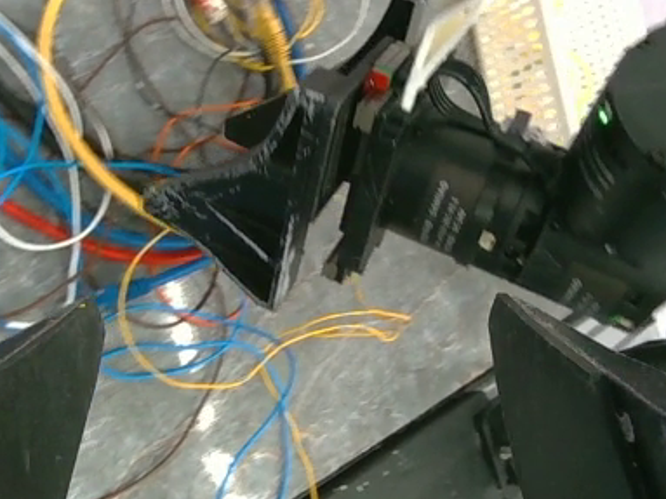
pixel (376,273) vs pixel (609,258) closest:
pixel (609,258)
estimated depth of pixel (475,367):
53.5 cm
pixel (327,331) observed depth:
42.6 cm
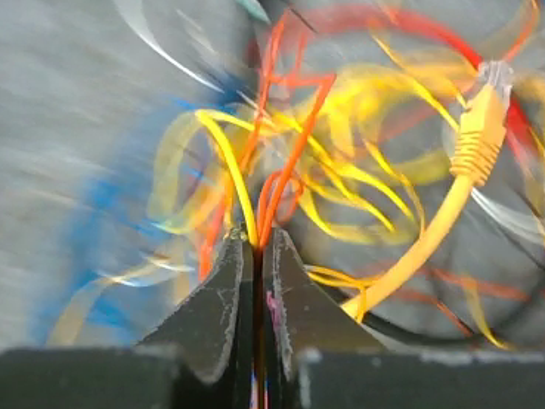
pixel (197,64) vs pixel (529,76) closest:
pixel (529,76)
estimated depth of pixel (449,270):
29.1 cm
pixel (30,242) observed depth:
40.5 cm
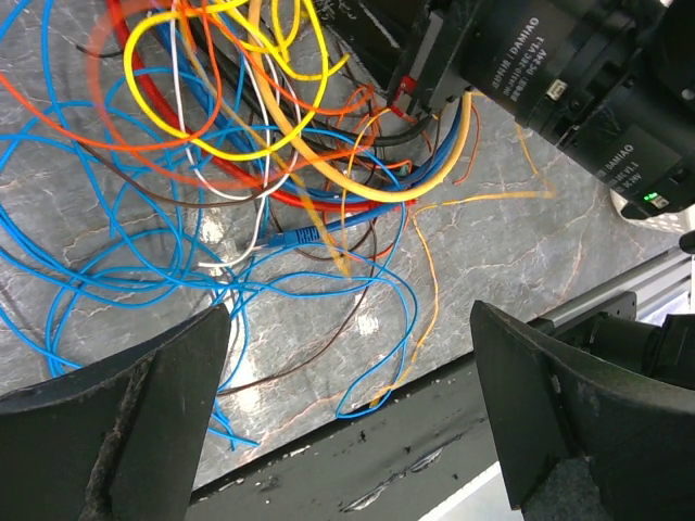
pixel (77,328) vs pixel (254,365) closest:
pixel (77,328)
estimated depth of pixel (462,475):
38.2 cm
pixel (96,204) observed depth:
20.4 cm
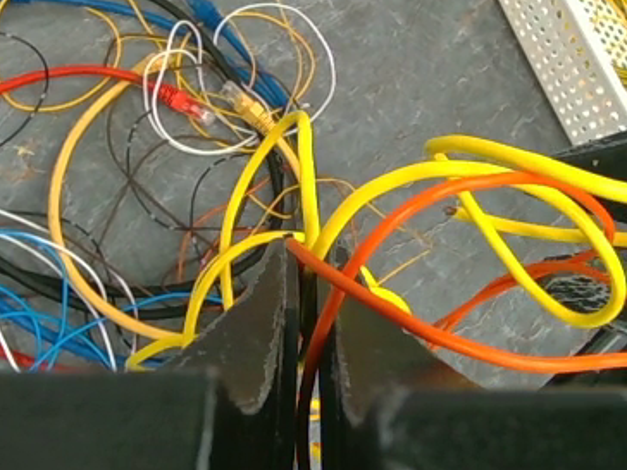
pixel (543,281) vs pixel (264,136) closest:
pixel (543,281)
estimated depth of pixel (167,272):
40.2 cm
pixel (255,12) observed depth:
49.0 cm
